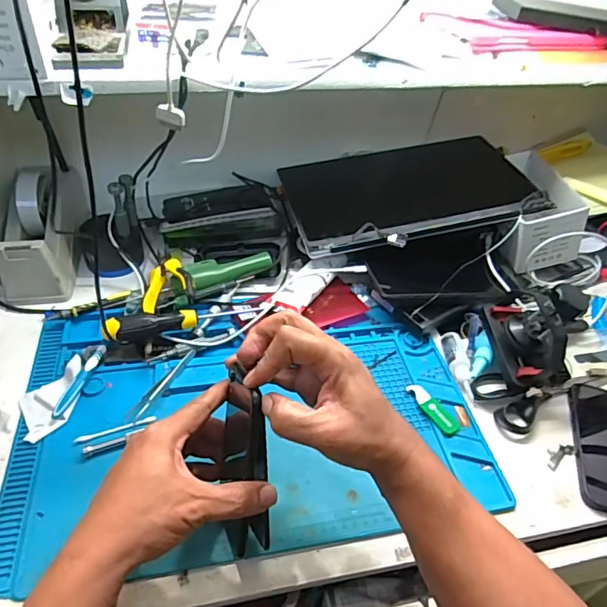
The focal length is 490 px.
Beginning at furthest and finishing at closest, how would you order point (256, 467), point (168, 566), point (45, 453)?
point (45, 453) → point (168, 566) → point (256, 467)

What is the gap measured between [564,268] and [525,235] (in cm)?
13.5

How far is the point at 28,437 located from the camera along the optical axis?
0.491m

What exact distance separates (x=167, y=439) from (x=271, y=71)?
39.6cm

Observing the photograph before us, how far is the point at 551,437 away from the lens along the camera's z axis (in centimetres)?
53.5

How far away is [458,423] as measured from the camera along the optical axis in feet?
1.756

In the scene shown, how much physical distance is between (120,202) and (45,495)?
0.355 meters

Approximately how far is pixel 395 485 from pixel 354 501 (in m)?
0.123

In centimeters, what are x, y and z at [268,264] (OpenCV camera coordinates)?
(-4.9, -5.4, 67.5)

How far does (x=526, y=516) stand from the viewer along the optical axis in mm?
474

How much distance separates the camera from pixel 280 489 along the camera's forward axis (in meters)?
0.466

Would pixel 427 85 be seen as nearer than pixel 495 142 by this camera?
Yes

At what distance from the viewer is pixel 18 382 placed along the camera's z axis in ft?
1.787

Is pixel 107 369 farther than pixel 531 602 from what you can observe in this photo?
Yes

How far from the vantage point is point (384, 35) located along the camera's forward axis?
2.208 ft

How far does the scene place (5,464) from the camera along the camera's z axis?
477mm

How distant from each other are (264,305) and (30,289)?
11.79 inches

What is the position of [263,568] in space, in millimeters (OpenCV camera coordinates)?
(-34, 230, 425)

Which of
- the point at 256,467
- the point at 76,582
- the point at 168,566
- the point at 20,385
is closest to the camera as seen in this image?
the point at 76,582

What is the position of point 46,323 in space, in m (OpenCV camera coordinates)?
(-0.318, 0.025, 0.604)

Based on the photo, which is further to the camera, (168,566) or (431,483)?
(168,566)

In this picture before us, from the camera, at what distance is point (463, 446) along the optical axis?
0.514m

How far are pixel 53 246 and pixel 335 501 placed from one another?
469 millimetres
